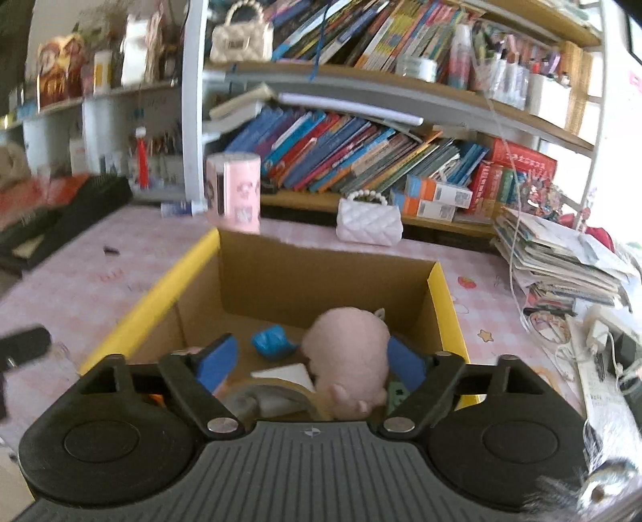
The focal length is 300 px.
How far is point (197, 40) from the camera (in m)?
0.453
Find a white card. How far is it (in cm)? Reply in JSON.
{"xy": [289, 372], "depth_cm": 27.4}
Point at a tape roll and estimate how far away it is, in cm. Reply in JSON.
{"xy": [261, 396], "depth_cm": 22.7}
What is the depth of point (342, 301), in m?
0.331
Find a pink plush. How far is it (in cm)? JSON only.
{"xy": [345, 341], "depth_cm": 25.1}
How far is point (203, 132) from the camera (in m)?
0.595
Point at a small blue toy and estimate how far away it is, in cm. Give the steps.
Location: (273, 341)
Edge pixels: (260, 354), (285, 333)
Size in pixels = sqrt((285 - 260)**2 + (354 - 333)**2) = 33 px
Physical size ~ 3.4 cm
Distance = focal length * physical size / size in pixels = 300 * 3.4 / 33 = 30.9 cm
